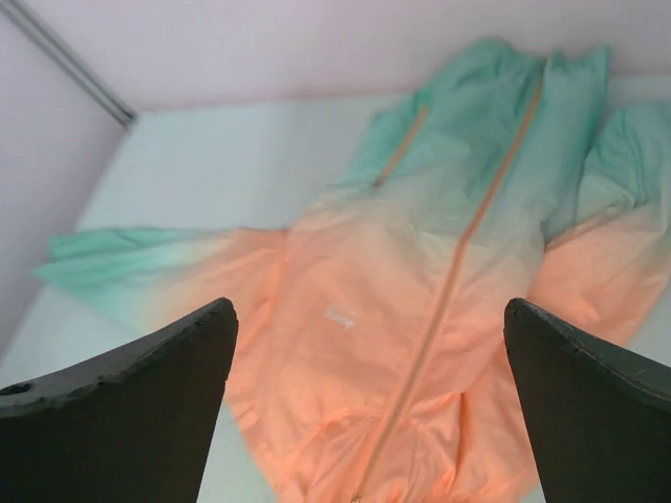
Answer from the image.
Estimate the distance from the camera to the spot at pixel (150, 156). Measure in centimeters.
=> 90.9 centimetres
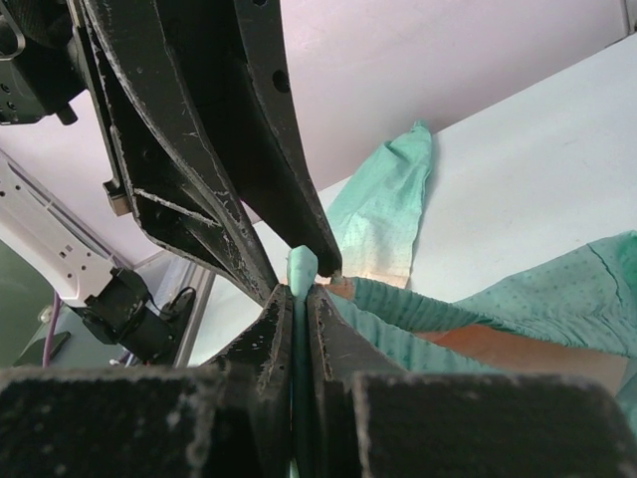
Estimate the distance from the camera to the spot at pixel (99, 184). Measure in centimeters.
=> 81.7 centimetres
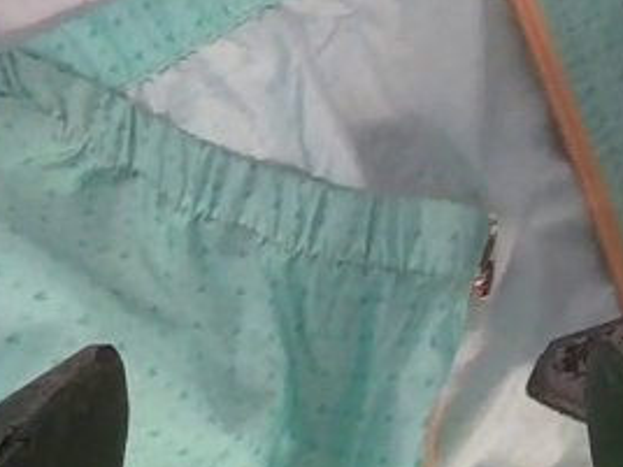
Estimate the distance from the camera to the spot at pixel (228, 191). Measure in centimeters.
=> 25.6 centimetres
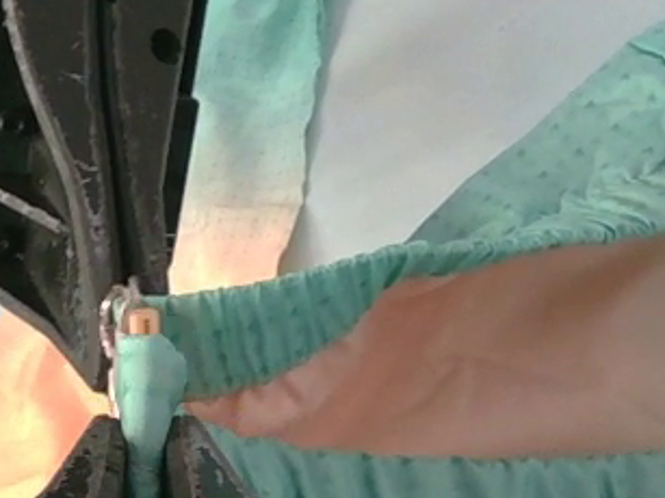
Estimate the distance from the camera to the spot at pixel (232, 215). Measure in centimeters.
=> 46.2 centimetres
